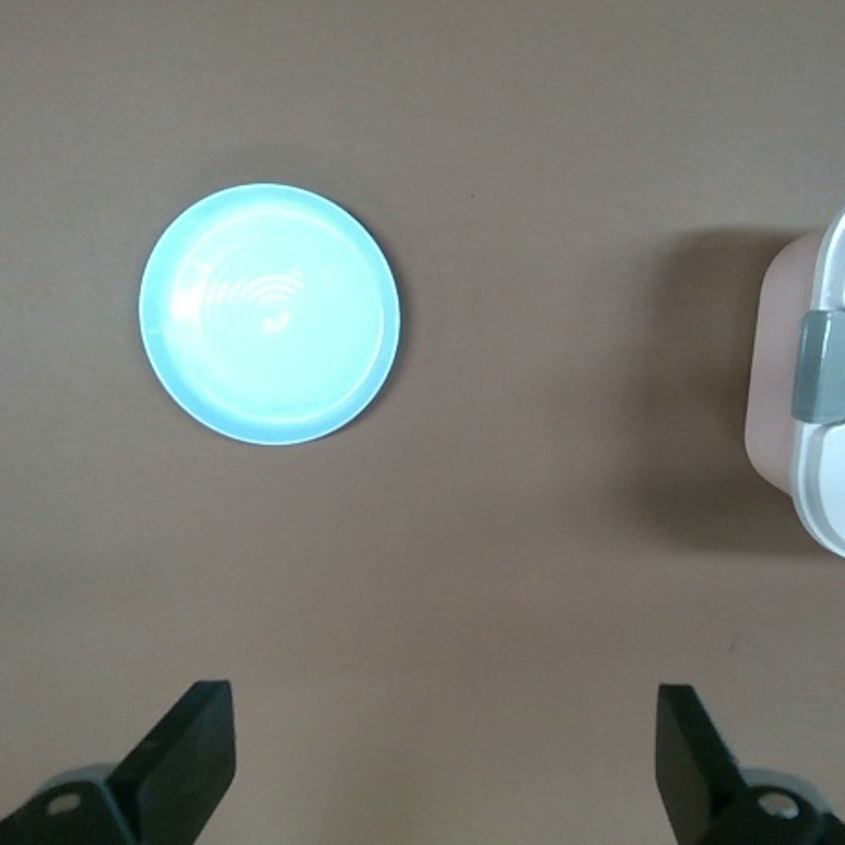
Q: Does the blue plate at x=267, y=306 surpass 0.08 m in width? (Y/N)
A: Y
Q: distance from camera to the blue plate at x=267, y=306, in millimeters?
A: 527 mm
